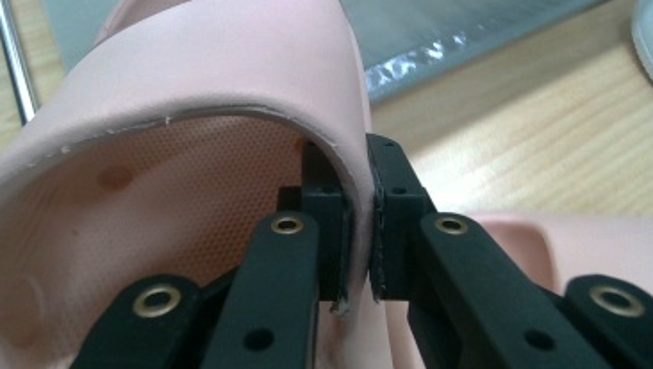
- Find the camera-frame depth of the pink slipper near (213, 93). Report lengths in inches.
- 3.3 in.
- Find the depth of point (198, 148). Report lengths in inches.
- 5.9 in.
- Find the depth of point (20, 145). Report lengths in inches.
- 3.2 in.
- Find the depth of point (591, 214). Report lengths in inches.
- 8.4 in.
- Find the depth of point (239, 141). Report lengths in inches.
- 6.0 in.
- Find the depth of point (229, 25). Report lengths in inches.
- 4.3 in.
